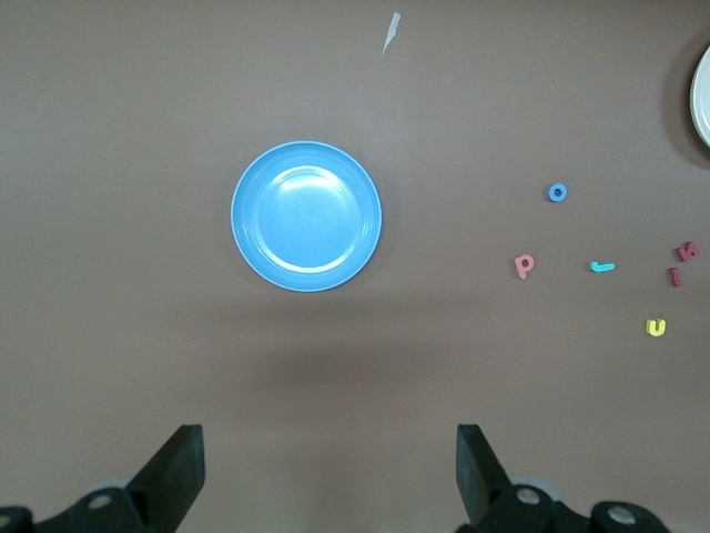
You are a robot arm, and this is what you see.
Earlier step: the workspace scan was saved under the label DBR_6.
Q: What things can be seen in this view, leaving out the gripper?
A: Two plates, small coloured letters, a pale scrap
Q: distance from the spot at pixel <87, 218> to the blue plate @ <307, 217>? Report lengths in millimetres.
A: 301
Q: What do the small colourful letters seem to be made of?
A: Plastic or foam
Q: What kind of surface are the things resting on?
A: A plain, flat grey-brown surface
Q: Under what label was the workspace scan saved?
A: The workspace scan was saved under the label DBR_6.
